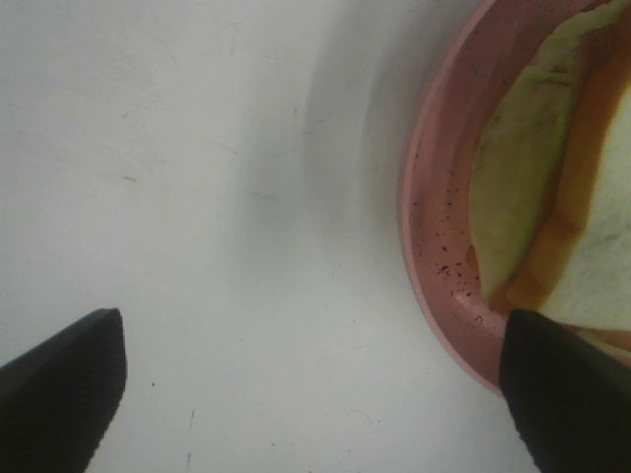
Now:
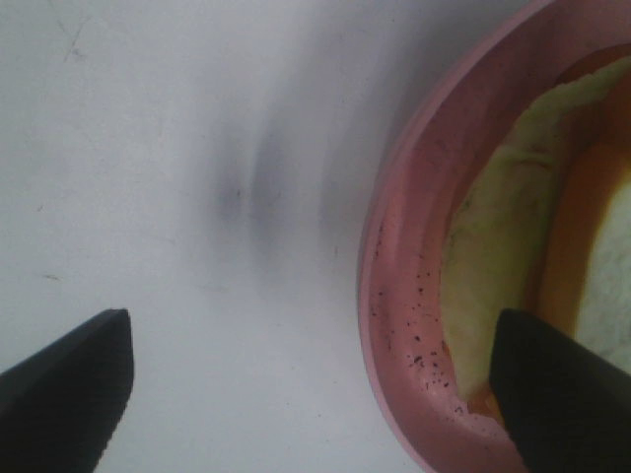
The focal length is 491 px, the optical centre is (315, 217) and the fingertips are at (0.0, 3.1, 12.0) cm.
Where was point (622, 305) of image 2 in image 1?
[628, 193]
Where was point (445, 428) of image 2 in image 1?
[467, 333]
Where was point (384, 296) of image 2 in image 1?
[418, 206]
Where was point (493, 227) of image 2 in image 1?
[518, 139]
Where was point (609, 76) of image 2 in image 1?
[620, 6]
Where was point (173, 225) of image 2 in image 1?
[237, 136]
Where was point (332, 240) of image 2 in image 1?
[373, 159]
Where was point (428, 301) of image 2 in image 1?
[456, 214]
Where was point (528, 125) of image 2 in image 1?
[551, 48]
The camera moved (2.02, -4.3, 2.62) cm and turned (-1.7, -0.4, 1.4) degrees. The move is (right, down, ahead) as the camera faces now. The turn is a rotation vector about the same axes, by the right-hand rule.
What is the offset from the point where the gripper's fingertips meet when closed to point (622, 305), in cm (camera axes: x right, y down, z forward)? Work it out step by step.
Match in image 1: (628, 193)
Lens distortion: small
With the camera's turn undone = (628, 193) rotated by (1.7, 0.4, -1.4) degrees = (633, 170)
Shift in y = 170 − 305 = -135 px
Pixels from centre = 170 − 217 = -47 px
Depth = (focal length × move down − pixels from centre × move ahead) / shift = (491 × (-4.3) − (-47) × 2.62) / (-135) = (-2111.3 − (-123.14)) / (-135) = -1988.16 / (-135) = 14.7 cm
Right of the camera = (x − centre x) × depth / focal length = (622 − 315) × 14.7 / 491 = 9.2 cm
Down from the camera = (y − centre y) × depth / focal length = (305 − 217) × 14.7 / 491 = 2.6 cm
Offset = (right, down, depth) − fingertips = (9.2, 2.6, 14.7) − (0.0, 3.1, 12.0) = (9.2, -0.5, 2.7) cm
Between the fingers? no
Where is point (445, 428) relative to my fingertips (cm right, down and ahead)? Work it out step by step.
Match in image 1: (467, 333)
Lens distortion: small
With the camera's turn undone = (467, 333) rotated by (1.7, 0.4, -1.4) degrees = (472, 314)
Shift in y = 314 − 428 = -114 px
Pixels from centre = 314 − 217 = 97 px
Depth = (focal length × move down − pixels from centre × move ahead) / shift = (491 × (-4.3) − 97 × 2.62) / (-114) = (-2111.3 − 254.14) / (-114) = -2365.44 / (-114) = 20.7 cm
Right of the camera = (x − centre x) × depth / focal length = (445 − 315) × 20.7 / 491 = 5.5 cm
Down from the camera = (y − centre y) × depth / focal length = (428 − 217) × 20.7 / 491 = 8.9 cm
Offset = (right, down, depth) − fingertips = (5.5, 8.9, 20.7) − (0.0, 3.1, 12.0) = (5.5, 5.8, 8.7) cm
Between the fingers? no
